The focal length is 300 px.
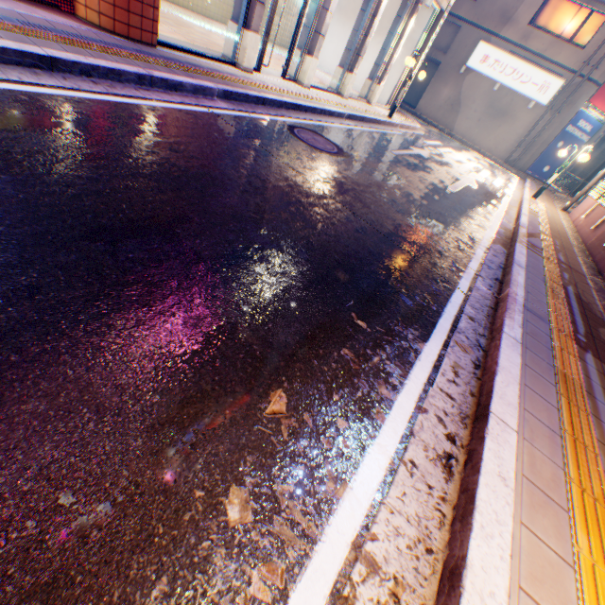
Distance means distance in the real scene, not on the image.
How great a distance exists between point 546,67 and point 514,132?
375cm

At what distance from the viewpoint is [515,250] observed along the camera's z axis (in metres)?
6.01

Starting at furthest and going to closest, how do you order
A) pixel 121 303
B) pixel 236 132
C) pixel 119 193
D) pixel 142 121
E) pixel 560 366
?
pixel 236 132
pixel 142 121
pixel 560 366
pixel 119 193
pixel 121 303

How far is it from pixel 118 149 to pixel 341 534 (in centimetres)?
398

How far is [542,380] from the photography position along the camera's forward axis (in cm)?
292

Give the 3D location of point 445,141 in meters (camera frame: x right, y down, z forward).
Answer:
(9.05, -10.19, 19.12)

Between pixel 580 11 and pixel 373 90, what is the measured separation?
53.2 feet

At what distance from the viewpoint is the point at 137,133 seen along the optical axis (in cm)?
371

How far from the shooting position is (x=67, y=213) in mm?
2340

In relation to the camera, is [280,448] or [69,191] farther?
[69,191]

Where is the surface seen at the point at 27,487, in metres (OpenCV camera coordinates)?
(-1.10, 0.74, 1.22)

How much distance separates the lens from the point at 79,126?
130 inches

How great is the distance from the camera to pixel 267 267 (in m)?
2.83

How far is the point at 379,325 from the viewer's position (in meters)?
2.88

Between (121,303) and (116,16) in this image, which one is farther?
(116,16)

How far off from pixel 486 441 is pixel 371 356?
0.96 metres

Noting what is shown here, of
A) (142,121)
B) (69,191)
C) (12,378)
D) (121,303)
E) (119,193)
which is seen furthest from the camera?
(142,121)

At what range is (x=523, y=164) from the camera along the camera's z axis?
22.0m

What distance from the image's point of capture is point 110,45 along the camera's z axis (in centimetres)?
505

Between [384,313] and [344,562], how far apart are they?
2.07 meters

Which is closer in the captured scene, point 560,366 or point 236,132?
point 560,366

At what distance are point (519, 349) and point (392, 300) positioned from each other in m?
1.40

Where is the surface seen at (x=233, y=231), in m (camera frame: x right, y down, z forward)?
(-0.70, -0.72, 3.04)
